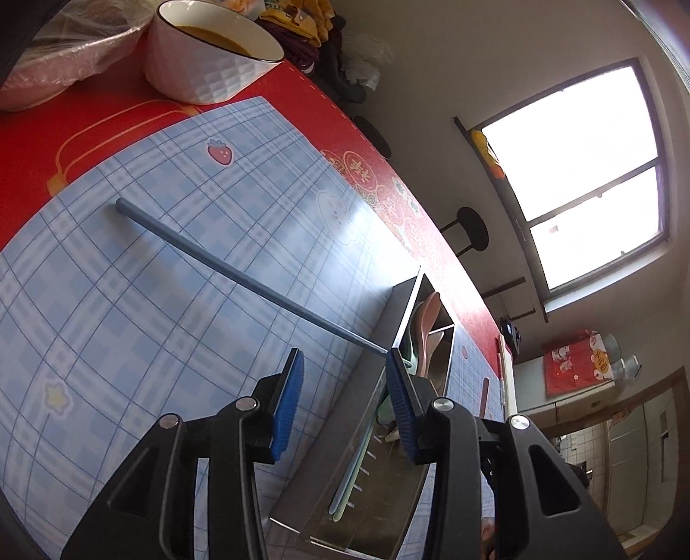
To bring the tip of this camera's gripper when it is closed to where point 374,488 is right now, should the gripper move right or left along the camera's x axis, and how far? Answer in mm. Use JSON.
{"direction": "right", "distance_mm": 26}

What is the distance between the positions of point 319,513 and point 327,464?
3.2cm

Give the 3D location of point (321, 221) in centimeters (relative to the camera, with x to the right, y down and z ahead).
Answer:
(-2.1, -6.3, 25.2)

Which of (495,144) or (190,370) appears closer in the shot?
(190,370)

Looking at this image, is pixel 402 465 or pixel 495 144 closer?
pixel 402 465

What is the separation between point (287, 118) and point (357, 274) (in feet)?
0.71

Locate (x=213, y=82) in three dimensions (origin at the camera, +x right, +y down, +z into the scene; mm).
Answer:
(-107, -169, 150)

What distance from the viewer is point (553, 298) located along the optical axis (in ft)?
5.01

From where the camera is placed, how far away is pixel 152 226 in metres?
0.12

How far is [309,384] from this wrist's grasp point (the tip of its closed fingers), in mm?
60

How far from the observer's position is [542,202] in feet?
3.78

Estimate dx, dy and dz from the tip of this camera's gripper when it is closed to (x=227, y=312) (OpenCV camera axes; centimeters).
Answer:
(-7.0, -1.9, 2.0)

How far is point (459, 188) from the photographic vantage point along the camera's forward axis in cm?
112.6

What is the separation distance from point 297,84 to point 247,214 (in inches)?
12.62

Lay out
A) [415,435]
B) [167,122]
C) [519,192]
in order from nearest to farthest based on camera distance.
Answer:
[415,435], [167,122], [519,192]

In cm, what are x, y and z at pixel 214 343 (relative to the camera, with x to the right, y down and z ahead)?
(-7.4, 3.3, 13.7)

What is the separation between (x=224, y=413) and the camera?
69 millimetres

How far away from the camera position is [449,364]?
259 mm

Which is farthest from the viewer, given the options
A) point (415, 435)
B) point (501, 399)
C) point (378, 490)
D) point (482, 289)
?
point (482, 289)

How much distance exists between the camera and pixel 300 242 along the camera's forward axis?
0.22 meters

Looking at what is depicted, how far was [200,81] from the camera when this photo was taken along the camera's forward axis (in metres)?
0.14

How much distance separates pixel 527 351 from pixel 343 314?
225.7 centimetres

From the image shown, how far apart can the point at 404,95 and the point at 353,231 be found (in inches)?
38.93

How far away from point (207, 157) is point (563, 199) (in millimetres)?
1706

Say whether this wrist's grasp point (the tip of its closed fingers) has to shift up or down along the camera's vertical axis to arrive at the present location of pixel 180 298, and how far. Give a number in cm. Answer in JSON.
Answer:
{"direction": "up", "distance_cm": 2.8}

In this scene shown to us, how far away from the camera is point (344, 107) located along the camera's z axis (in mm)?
967

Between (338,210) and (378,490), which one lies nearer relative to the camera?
(378,490)
